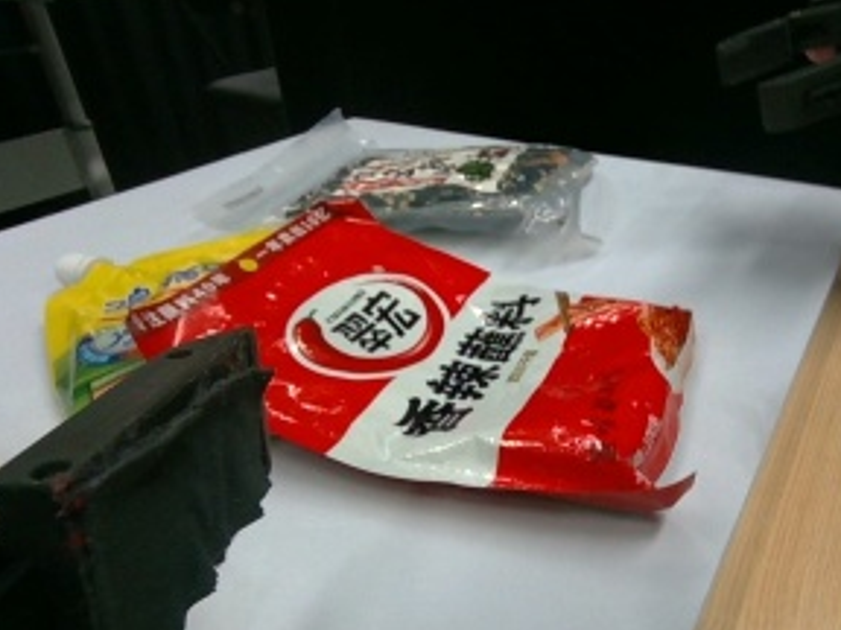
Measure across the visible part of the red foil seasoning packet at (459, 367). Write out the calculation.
Actual span ≈ 20.9 cm
Edge pixels: (199, 281), (673, 439)
Span in the image = √((673 − 199)² + (439 − 281)²) = 500 px
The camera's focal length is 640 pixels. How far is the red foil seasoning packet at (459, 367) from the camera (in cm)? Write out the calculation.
Distance = focal length × actual span ÷ span in the image = 640 × 20.9 ÷ 500 = 26.8 cm
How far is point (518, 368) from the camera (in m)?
0.263
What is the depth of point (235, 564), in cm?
20.0
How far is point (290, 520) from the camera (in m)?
0.215
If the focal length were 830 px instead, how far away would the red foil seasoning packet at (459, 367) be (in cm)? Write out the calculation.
Distance = focal length × actual span ÷ span in the image = 830 × 20.9 ÷ 500 = 34.7 cm
